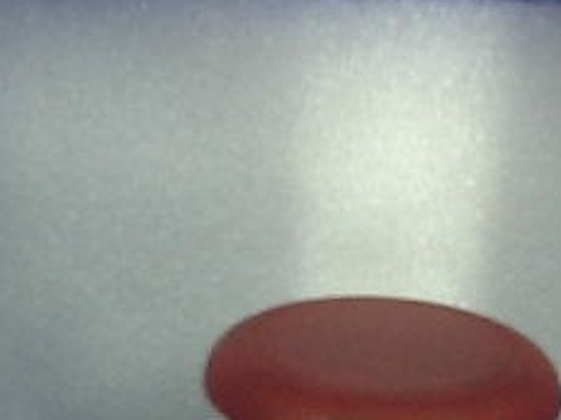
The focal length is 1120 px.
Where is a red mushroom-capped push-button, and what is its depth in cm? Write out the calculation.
Position in the image: (377, 396)
Edges: (206, 380), (557, 412)
Apparent size = sqrt((557 - 206)**2 + (412 - 380)**2) = 352 px
Actual size ~ 4.0 cm
Depth = focal length * actual size / apparent size = 1120 * 4.0 / 352 = 12.7 cm
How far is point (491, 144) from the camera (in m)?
0.15
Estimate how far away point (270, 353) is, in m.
0.13
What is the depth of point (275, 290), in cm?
15.7
